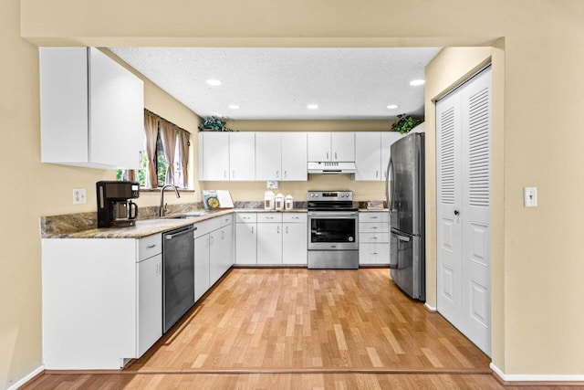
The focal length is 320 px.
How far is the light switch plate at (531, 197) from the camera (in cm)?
193.7
